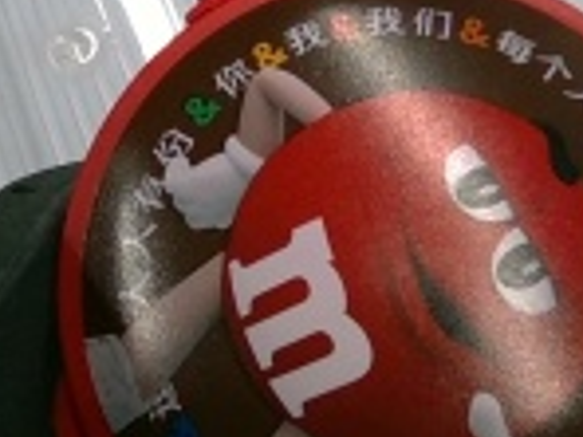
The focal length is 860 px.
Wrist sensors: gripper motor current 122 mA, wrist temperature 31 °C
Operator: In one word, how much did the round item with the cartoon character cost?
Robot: Unknown
Operator: What's the depth of point column 88, row 72 in this frame? No need to be exact.
Robot: 291 mm.
Operator: Need depth of the red tin at column 391, row 297 from the camera. No need to be exact.
Robot: Approximately 81 mm.
Operator: what depth is point column 577, row 332 at
No need to be exact.
Robot: Maybe 81 mm.
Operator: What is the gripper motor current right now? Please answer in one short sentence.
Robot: The gripper motor current is 122 mA.
Operator: Looking at this photo, what's the depth of point column 435, row 167? No need to be exact.
Robot: 82 mm.
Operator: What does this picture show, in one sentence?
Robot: It shows a close-up of a round red and brown item printed with a red M&M's character and Chinese writing.
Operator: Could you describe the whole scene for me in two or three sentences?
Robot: A round, red-rimmed container fills most of the view, decorated with a red M&M's character that has a face, arms and a white letter m. Chinese characters separated by colourful ampersands curve along its brown border. Behind it on the left are a dark object and a pale, striped surface.
